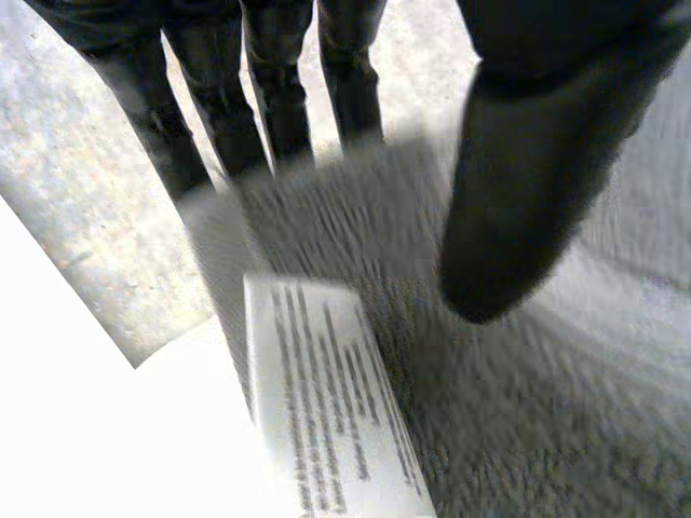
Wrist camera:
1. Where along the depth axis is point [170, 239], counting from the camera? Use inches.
around 19.1in
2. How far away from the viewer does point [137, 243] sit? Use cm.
around 48.1cm
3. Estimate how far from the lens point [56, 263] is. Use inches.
around 18.4in
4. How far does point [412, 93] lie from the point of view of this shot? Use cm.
around 50.4cm
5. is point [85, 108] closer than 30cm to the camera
no
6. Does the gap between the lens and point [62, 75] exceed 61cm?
no
